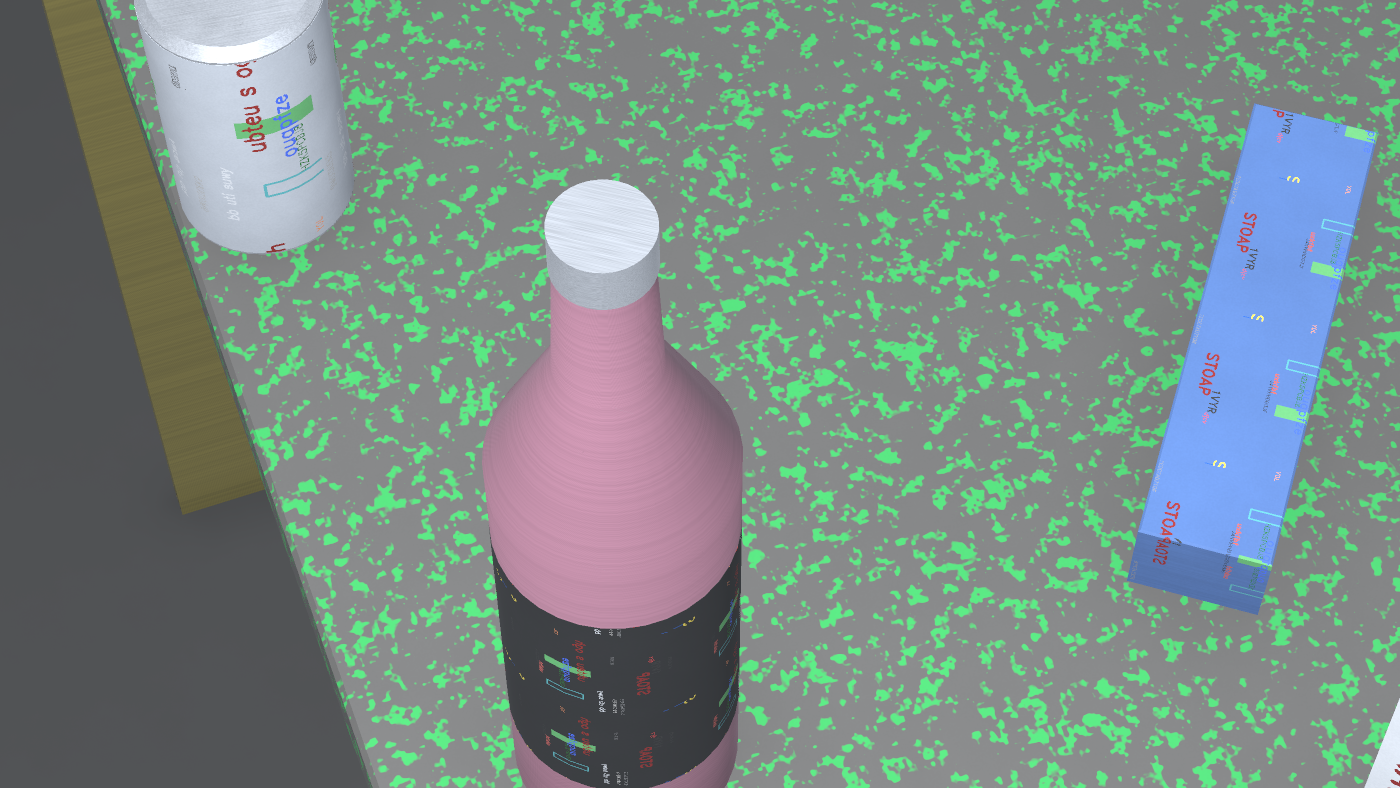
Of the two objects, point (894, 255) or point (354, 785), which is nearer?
point (894, 255)

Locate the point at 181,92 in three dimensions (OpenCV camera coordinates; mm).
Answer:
(-180, -105, 1128)

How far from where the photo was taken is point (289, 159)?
116.0 centimetres

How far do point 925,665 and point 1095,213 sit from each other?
0.20 m

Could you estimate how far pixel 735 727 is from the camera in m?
1.07

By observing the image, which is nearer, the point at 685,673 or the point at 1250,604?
the point at 685,673

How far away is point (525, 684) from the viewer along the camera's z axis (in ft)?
3.33

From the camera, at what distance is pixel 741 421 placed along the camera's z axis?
1.17 metres

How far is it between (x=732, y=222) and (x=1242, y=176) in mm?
189

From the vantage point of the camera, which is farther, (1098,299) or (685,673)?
(1098,299)

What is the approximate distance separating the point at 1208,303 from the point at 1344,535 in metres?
0.10

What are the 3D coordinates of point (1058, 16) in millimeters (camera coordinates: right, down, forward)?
(140, -148, 1268)

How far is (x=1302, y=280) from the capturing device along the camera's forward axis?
1158 mm

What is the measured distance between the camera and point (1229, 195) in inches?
46.39

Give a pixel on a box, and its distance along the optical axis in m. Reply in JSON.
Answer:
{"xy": [1253, 361], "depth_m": 1.139}

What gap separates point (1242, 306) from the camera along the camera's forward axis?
1152 mm

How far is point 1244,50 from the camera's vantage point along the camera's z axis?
1.26m

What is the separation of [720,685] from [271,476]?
21.8 centimetres
